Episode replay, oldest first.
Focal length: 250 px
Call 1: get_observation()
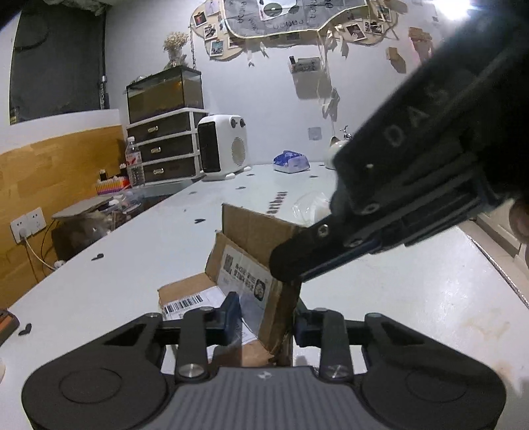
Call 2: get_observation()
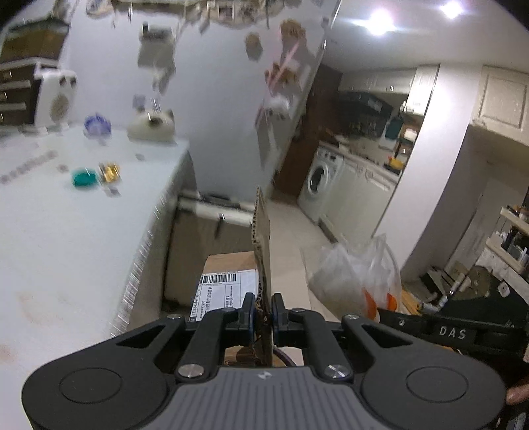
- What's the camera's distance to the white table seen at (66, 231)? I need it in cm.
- Approx. 23.1 cm.
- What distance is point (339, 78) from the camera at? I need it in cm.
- Approx. 266.8 cm.
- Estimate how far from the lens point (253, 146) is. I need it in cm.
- Approx. 101.5 cm.
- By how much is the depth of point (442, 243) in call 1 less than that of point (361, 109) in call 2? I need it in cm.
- 234.3 cm.
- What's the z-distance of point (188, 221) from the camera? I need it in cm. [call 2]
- Approx. 88.7 cm.
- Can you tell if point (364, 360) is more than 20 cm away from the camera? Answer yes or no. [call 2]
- No.
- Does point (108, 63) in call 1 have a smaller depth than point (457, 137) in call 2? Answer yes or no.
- Yes.
